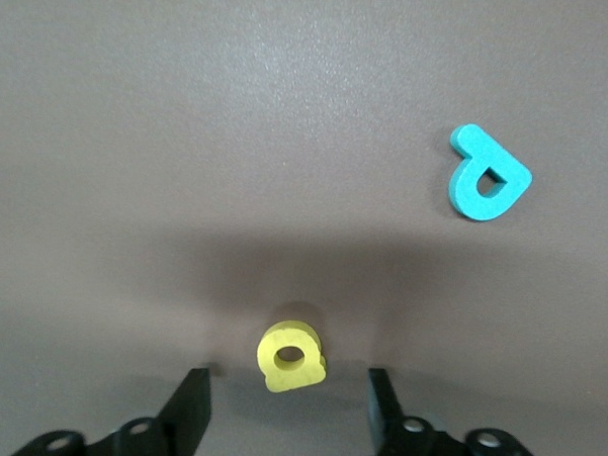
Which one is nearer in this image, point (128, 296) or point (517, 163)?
point (517, 163)

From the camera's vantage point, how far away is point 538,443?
155mm

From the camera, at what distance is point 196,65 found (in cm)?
14.2

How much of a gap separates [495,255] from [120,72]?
15.4cm

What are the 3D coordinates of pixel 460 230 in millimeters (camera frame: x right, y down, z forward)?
(59, 1, 145)

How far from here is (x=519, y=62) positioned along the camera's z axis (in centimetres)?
13.6

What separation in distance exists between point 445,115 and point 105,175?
5.01 inches

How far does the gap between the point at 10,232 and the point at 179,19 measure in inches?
4.09

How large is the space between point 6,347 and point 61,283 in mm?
37

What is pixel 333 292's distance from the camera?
5.94 inches

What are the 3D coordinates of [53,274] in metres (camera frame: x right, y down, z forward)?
(-0.099, 0.018, 0.155)

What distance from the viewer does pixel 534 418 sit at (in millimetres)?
154

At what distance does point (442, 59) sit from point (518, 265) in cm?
8.1

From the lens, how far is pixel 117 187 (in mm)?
149

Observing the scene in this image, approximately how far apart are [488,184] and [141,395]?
0.161m

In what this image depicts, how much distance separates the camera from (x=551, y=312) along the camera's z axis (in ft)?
0.485

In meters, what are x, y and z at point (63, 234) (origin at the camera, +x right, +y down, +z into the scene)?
(-0.093, 0.002, 0.153)

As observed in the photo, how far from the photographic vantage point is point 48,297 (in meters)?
0.157

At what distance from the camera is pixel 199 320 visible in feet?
0.508
